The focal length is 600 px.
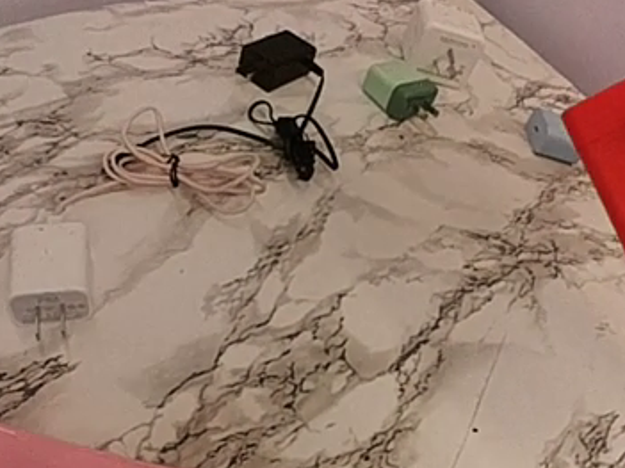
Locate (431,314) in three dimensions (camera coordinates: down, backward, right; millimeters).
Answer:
(46, -341, 69)

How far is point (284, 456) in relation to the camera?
26.4cm

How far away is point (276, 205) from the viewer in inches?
14.60

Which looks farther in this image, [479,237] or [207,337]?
[479,237]

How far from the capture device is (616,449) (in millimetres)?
302

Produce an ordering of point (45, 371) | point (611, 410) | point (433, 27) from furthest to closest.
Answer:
1. point (433, 27)
2. point (611, 410)
3. point (45, 371)

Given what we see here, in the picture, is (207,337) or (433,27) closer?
(207,337)

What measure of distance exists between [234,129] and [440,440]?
0.239m

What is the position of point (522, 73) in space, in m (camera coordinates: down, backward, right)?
(-0.171, -0.586, 0.212)

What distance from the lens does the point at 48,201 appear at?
33.3 cm

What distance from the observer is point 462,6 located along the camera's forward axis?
66.5 centimetres

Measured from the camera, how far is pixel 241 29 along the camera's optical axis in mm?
501

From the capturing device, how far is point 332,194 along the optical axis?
389mm

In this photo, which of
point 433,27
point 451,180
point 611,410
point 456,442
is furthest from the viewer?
point 433,27

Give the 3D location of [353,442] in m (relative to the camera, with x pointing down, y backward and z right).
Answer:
(0.099, -0.276, 0.018)

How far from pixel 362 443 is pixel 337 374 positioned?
3.9cm

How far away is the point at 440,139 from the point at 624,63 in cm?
29.4

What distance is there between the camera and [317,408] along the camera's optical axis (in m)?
0.285

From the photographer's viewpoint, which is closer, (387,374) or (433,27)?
(387,374)

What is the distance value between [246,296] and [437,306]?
11.2cm

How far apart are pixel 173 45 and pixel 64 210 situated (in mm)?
193

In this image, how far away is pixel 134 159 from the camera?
35.8 cm

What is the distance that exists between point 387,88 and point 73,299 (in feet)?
0.933
